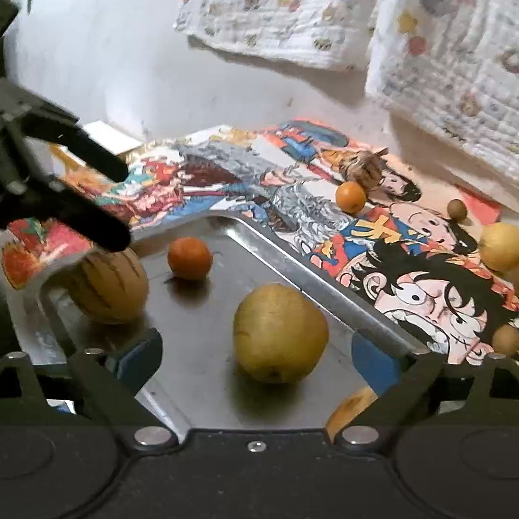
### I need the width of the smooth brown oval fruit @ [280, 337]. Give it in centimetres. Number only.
5.6

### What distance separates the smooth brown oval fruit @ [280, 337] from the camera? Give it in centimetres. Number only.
17.9

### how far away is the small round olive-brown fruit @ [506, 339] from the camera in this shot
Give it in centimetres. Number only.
23.1

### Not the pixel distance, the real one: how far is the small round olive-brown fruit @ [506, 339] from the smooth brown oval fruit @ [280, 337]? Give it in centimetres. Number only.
20.2

